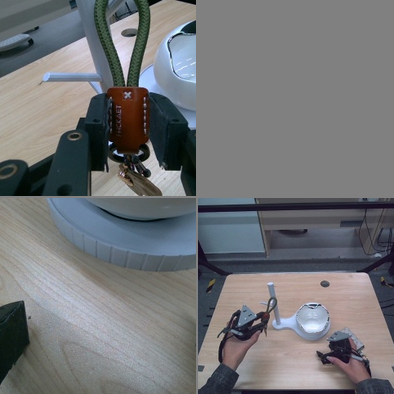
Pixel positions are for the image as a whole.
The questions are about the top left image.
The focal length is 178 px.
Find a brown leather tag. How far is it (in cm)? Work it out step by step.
Location: (127, 118)
Opposite edges: (128, 86), (128, 153)
Size in pixels = 153 - 86 = 67 px
True size ~ 3.6 cm
Distance = focal length * true size / size in pixels = 178 * 3.6 / 67 = 9.6 cm
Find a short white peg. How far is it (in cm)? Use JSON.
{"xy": [72, 76], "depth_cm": 13.6}
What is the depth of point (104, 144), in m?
0.08
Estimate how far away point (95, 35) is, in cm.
11.9
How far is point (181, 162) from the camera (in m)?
0.08
